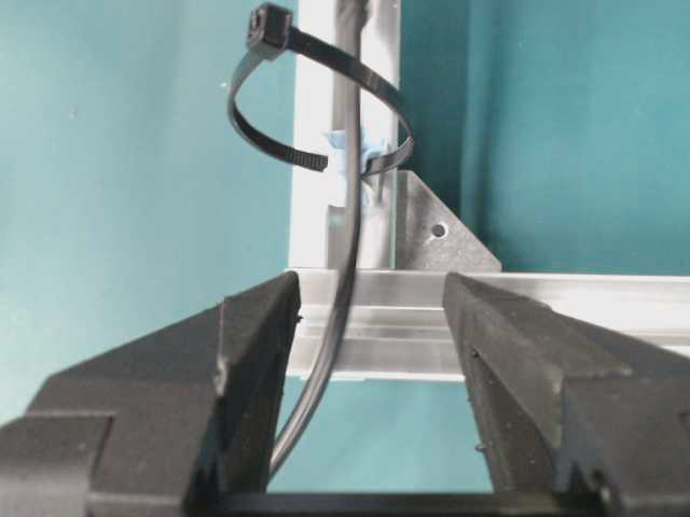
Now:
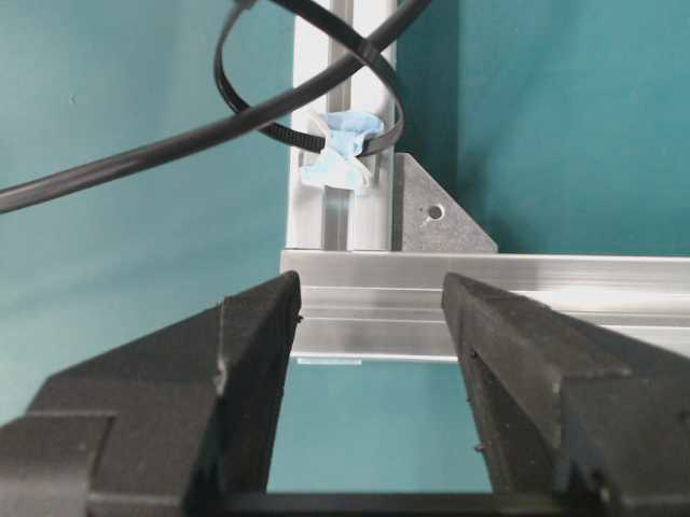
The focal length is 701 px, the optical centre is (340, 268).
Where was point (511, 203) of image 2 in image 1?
[516, 220]
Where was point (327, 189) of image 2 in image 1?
[330, 207]
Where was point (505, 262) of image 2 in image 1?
[509, 279]
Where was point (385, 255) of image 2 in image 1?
[387, 273]
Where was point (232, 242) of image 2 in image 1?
[236, 259]
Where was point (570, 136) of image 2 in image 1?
[576, 153]
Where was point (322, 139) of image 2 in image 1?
[325, 158]
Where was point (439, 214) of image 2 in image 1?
[442, 233]
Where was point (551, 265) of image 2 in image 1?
[555, 285]
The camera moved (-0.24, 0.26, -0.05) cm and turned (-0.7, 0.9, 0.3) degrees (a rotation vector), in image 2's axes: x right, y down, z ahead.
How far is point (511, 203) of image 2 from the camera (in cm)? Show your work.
Match in image 1: (516, 220)
Lens distortion: small
Corrected for the turn = (516, 220) rotated by (0.7, -0.9, -0.3) degrees = (504, 211)
Parallax in y = 211 - 203 = 8 px, too small to triangulate
Depth by eye ~ 22.4 cm
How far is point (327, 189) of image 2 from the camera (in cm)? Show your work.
Match in image 1: (330, 207)
Lens distortion: small
Corrected for the turn = (330, 207) rotated by (0.7, -0.9, -0.3) degrees = (319, 198)
Parallax in y = 198 - 189 = 9 px, too small to triangulate
Depth by eye ~ 19.8 cm
